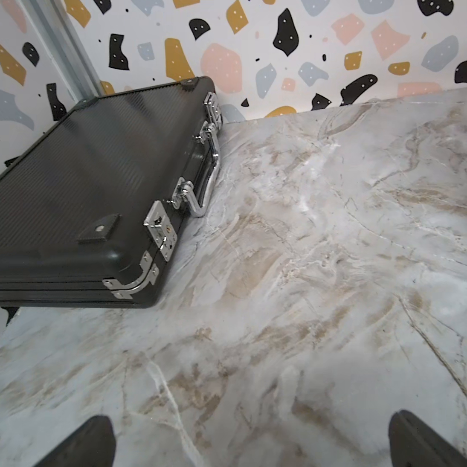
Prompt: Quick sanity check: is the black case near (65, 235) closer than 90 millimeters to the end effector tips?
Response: No

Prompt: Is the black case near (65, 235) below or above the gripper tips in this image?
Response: Above

